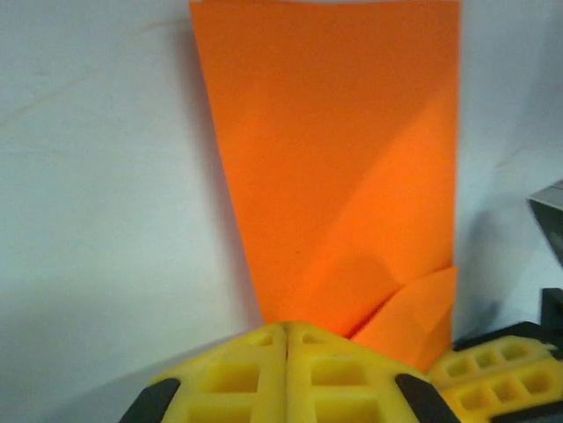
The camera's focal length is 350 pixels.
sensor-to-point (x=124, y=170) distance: 78 mm
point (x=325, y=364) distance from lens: 71 mm
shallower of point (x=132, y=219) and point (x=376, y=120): point (x=132, y=219)
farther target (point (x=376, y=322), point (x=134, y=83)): point (x=376, y=322)
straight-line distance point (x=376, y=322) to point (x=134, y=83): 115 mm
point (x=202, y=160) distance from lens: 88 mm
